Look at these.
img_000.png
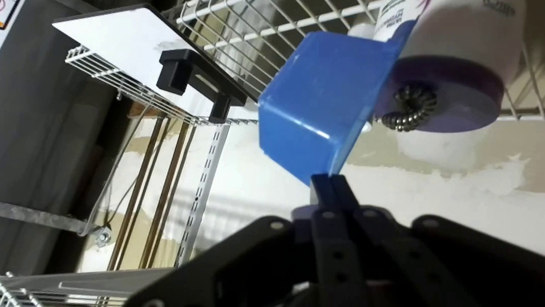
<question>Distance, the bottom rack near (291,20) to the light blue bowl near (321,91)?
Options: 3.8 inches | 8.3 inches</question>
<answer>8.3 inches</answer>
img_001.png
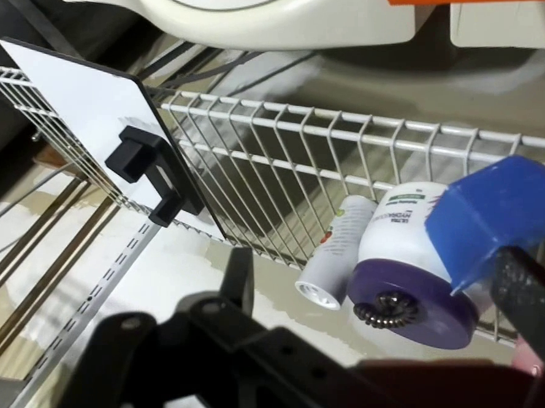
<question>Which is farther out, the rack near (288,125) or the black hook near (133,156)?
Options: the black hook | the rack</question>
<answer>the black hook</answer>
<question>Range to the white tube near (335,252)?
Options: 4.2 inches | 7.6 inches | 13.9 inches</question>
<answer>13.9 inches</answer>
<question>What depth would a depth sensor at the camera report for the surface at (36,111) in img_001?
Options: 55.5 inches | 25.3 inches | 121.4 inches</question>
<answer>25.3 inches</answer>
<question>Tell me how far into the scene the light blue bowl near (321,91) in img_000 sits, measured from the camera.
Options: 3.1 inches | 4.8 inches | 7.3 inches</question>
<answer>7.3 inches</answer>
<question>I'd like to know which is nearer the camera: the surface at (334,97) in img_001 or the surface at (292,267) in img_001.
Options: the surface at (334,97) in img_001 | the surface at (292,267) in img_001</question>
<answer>the surface at (292,267) in img_001</answer>
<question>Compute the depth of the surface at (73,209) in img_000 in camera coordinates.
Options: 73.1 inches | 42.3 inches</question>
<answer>42.3 inches</answer>
